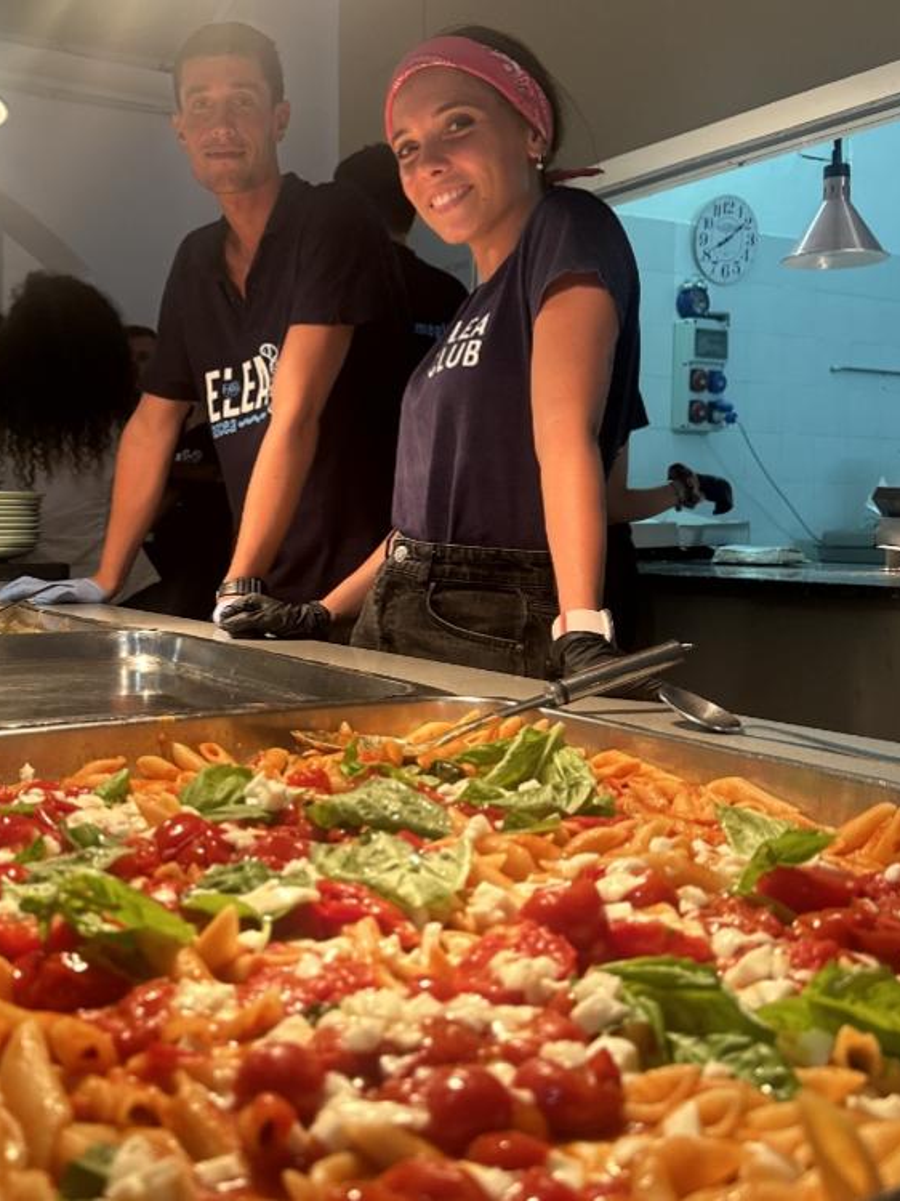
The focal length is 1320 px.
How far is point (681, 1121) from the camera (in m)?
0.64
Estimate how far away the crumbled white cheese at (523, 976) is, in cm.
78.7
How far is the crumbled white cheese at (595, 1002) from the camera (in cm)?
75.0
